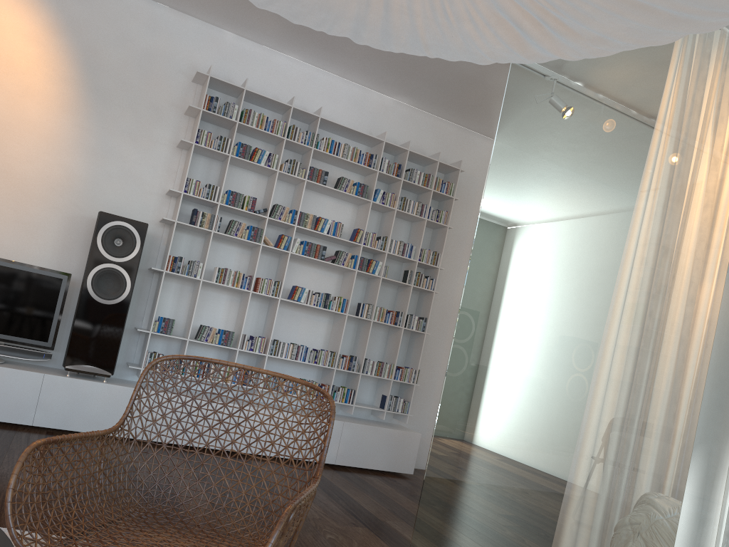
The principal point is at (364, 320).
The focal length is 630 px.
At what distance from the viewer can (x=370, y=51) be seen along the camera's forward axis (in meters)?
4.17

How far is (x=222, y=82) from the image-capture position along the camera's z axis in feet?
13.6

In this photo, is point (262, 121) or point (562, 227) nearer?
point (562, 227)

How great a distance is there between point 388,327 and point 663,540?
3.47m

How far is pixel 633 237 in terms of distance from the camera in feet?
6.02

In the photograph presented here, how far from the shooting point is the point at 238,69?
172 inches

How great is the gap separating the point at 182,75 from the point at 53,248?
1.42 m

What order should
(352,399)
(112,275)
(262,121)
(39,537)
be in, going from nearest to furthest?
(39,537) → (112,275) → (262,121) → (352,399)

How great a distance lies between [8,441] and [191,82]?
2.52m

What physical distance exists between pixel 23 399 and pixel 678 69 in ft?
11.7

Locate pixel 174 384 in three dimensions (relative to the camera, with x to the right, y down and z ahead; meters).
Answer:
(-0.64, 0.21, 2.12)

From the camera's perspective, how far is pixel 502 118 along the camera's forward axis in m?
2.60

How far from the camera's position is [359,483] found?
4.08m

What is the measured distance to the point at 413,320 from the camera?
4.78m

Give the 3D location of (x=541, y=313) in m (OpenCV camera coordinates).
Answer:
(0.60, -0.03, 2.13)

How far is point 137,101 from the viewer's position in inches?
162

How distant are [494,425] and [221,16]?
3340 mm

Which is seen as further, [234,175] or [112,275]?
[234,175]

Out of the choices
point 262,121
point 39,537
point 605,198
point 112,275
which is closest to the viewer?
point 605,198

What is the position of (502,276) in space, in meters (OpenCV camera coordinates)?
(0.52, -0.17, 2.37)

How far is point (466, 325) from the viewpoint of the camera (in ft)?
8.25

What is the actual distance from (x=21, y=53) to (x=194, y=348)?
2096 mm

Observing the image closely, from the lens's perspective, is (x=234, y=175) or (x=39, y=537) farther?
(x=234, y=175)
